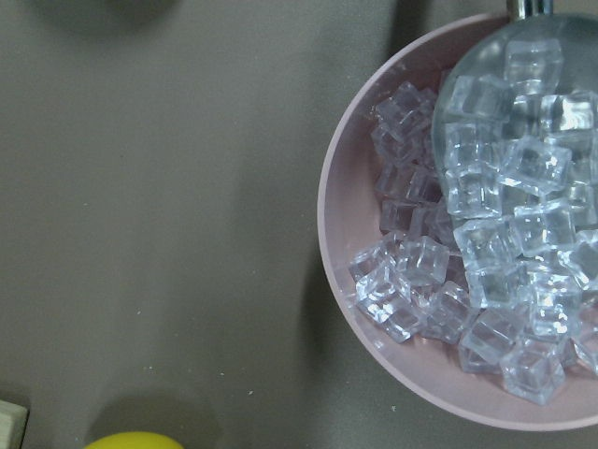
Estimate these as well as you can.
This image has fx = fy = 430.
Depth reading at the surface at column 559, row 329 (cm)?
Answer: 21.4
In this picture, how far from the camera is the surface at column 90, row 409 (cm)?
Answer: 31.2
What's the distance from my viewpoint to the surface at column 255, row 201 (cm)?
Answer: 31.4
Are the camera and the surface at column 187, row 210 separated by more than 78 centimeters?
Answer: No.
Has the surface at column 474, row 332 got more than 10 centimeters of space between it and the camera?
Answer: Yes.
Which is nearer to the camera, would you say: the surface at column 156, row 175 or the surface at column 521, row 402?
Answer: surface at column 521, row 402
